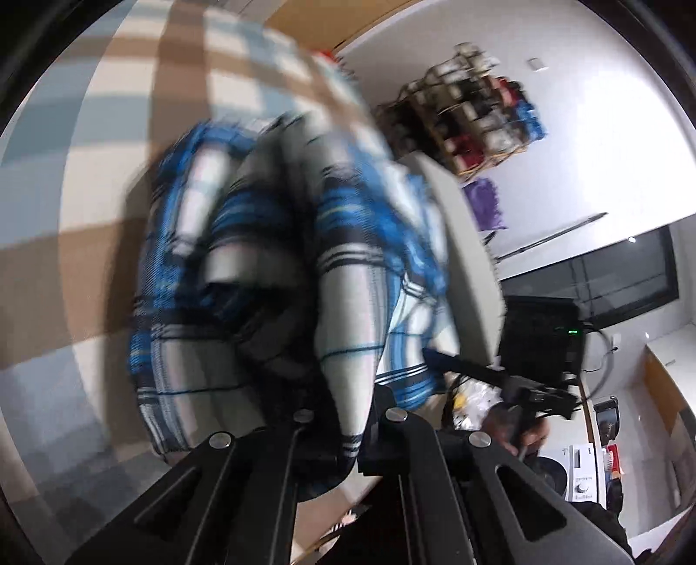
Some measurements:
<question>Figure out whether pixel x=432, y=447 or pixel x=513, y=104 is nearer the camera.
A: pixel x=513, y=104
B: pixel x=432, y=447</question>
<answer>B: pixel x=432, y=447</answer>
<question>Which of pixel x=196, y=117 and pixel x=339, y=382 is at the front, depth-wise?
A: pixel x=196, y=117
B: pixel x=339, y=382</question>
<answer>B: pixel x=339, y=382</answer>
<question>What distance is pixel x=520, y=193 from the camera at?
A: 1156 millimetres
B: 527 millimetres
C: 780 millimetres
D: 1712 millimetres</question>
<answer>A: 1156 millimetres</answer>
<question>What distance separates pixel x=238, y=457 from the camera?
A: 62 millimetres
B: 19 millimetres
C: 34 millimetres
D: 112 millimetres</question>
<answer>A: 62 millimetres</answer>
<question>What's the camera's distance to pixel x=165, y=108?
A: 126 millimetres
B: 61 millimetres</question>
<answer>A: 126 millimetres</answer>
